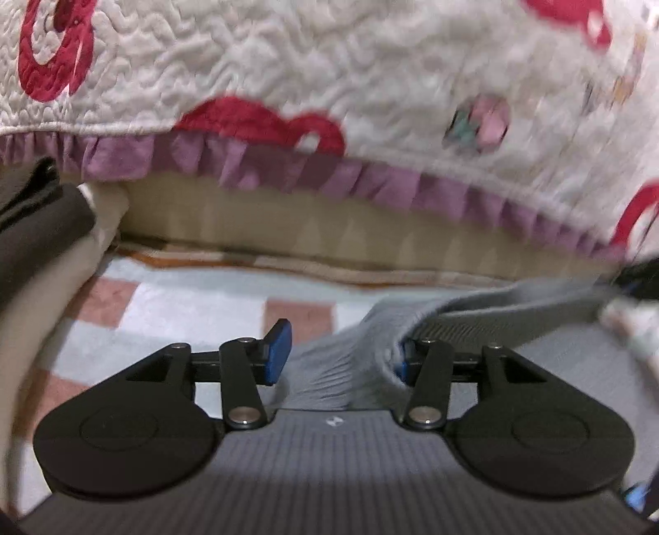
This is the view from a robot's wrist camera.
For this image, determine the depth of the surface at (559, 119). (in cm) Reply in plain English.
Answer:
The estimated depth of the surface at (559, 119) from the camera is 26.4cm.
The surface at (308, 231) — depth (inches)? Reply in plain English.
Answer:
The camera sees the surface at (308, 231) at a depth of 13.7in.
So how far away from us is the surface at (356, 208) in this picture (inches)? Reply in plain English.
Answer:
From the lens, the surface at (356, 208) is about 13.1in away.
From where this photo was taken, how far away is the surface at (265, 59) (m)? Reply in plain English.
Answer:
The surface at (265, 59) lies at roughly 0.219m from the camera.
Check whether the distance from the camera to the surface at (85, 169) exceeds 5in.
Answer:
Yes
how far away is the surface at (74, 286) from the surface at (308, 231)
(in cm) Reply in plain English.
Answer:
From the surface at (308, 231) to the surface at (74, 286) it is 26.4cm.
